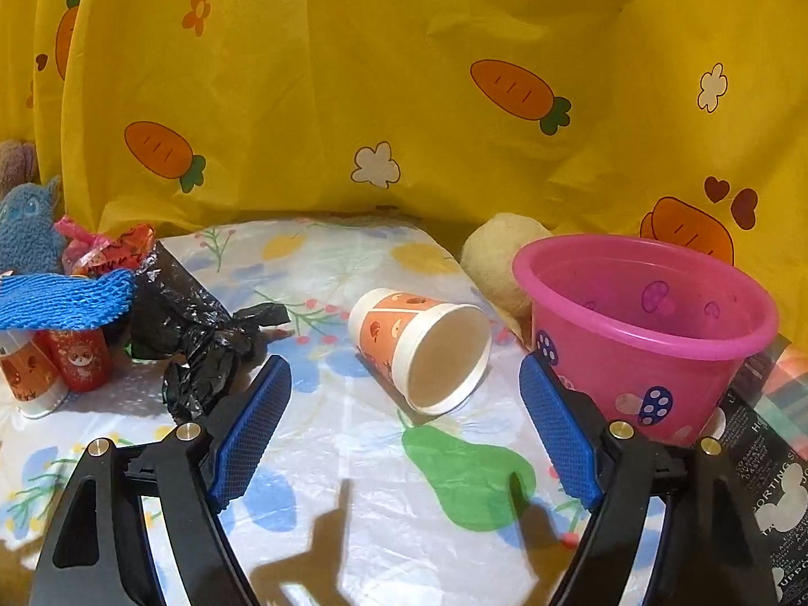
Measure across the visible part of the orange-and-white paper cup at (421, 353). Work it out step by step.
Actual span: about 9.2 cm
Edges: (353, 341), (486, 366)
Span in pixels = sqrt((486 - 353)^2 + (366 - 341)^2) = 135 px
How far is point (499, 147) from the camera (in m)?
0.508
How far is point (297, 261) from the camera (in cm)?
39.6
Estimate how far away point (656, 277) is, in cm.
31.2
